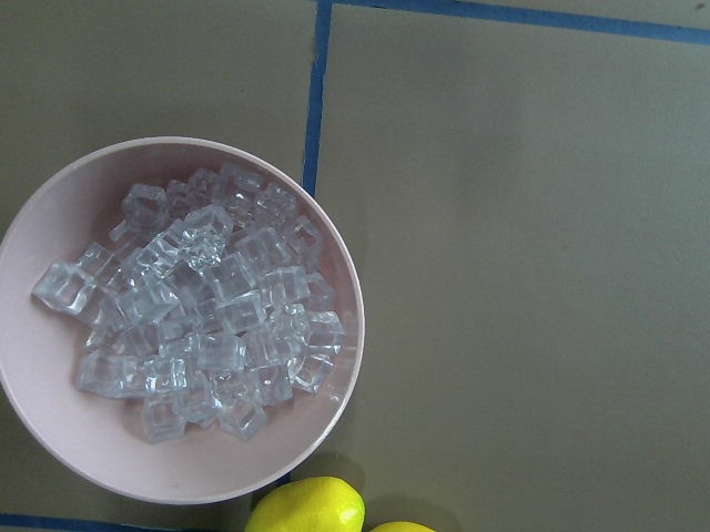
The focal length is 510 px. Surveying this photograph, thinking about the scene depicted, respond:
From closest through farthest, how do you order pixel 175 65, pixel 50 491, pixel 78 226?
pixel 78 226 < pixel 175 65 < pixel 50 491

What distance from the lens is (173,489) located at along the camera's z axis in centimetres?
29.2

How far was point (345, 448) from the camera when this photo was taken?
38.3 cm

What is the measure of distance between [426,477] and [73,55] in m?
0.393

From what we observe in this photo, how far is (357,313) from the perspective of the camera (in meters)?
0.277

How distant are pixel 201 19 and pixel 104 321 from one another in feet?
0.697

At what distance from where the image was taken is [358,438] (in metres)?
0.383

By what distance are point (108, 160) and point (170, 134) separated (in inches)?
3.68

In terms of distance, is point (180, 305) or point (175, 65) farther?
point (175, 65)

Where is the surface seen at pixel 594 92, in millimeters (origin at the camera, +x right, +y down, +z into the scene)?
(167, -121, 361)

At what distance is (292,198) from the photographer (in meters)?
0.290

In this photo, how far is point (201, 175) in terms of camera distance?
0.308 meters

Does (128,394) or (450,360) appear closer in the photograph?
(128,394)

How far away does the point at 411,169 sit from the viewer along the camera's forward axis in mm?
364

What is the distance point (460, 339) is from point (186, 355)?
19.1 centimetres

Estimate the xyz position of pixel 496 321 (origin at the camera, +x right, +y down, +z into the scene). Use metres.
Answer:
(0.103, 0.042, 0.377)

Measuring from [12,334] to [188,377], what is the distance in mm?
98

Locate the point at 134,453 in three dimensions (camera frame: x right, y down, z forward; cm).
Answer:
(-13.5, 11.6, 31.3)

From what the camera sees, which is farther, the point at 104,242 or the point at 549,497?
the point at 549,497

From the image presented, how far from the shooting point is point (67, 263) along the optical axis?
30.8 centimetres

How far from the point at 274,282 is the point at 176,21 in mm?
195

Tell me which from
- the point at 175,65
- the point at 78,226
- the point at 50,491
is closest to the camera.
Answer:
the point at 78,226

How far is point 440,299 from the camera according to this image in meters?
0.374
